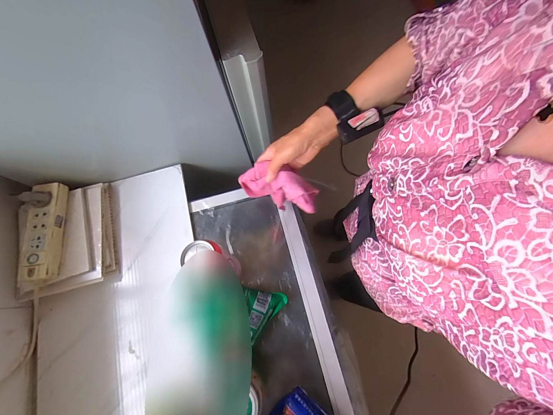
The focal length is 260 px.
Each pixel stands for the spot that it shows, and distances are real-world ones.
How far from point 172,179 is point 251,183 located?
0.225 meters

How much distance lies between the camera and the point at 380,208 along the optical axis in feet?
1.041

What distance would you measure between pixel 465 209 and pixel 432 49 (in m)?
0.240

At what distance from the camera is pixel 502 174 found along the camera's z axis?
0.178m

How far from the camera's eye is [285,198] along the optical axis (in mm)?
511

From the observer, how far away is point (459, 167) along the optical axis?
21.0 centimetres

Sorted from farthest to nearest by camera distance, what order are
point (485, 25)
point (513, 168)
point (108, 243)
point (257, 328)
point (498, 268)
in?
1. point (108, 243)
2. point (257, 328)
3. point (485, 25)
4. point (498, 268)
5. point (513, 168)

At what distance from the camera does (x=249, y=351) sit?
17.72 inches

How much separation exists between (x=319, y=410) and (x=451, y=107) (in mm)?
484

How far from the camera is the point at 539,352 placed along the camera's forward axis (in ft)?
0.584

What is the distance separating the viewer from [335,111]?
41.2cm

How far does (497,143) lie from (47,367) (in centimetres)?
77.0

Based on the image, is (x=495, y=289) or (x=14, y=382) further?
(x=14, y=382)

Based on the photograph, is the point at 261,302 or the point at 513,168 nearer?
the point at 513,168

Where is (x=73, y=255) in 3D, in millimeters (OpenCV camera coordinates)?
(-410, 96, 526)

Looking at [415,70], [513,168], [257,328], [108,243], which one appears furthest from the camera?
[108,243]

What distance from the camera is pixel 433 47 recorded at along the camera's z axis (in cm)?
32.6

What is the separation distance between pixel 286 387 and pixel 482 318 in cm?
39.0

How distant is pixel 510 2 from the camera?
0.673ft

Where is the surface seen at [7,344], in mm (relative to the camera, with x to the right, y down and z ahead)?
(-503, 256, 488)

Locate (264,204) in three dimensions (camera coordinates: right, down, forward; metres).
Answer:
(-0.028, -0.007, 0.613)

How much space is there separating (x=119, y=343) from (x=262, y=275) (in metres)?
0.310

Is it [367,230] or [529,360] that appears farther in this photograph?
[367,230]
